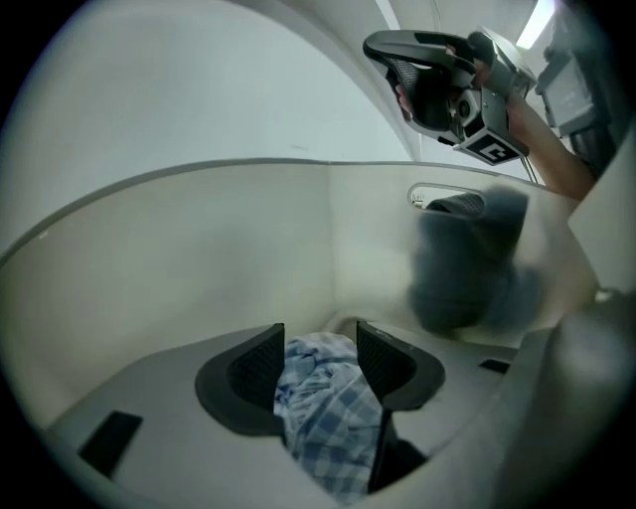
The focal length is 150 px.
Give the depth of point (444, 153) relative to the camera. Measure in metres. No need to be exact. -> Roughly 2.73 m.
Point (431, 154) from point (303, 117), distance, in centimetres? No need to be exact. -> It's about 460 cm.
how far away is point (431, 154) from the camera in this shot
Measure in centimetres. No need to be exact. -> Close to 293 cm.
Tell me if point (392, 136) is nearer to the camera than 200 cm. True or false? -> true
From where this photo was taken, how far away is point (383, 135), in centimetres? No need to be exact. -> 66 cm or so.
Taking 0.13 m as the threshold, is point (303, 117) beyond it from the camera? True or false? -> true
